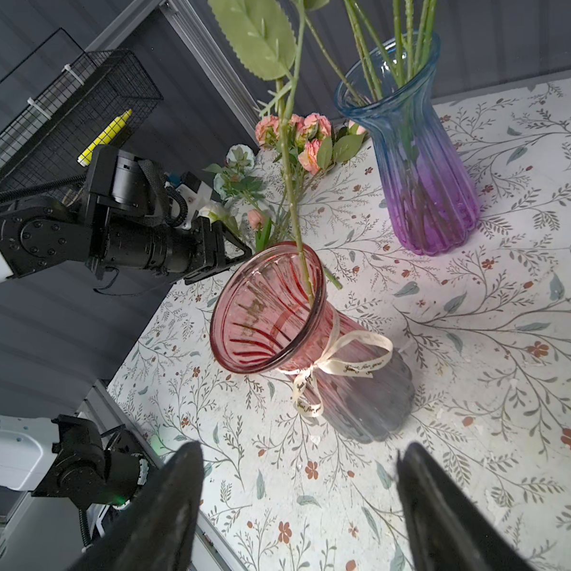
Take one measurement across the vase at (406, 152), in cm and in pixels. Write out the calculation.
Actual size: about 21.0 cm
Edge pixels: (385, 62), (431, 255)
Size in the image = sqrt((431 - 385)^2 + (255 - 62)^2) = 198 px
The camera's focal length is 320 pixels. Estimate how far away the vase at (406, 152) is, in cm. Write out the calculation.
Distance from the camera = focal length * actual size / size in the image = 320 * 21.0 / 198 = 33.9 cm
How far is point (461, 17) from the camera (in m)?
0.496
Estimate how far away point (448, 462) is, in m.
0.302
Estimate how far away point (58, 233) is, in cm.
32.2
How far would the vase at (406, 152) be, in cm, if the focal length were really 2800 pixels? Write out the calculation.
Distance from the camera = focal length * actual size / size in the image = 2800 * 21.0 / 198 = 297.0 cm
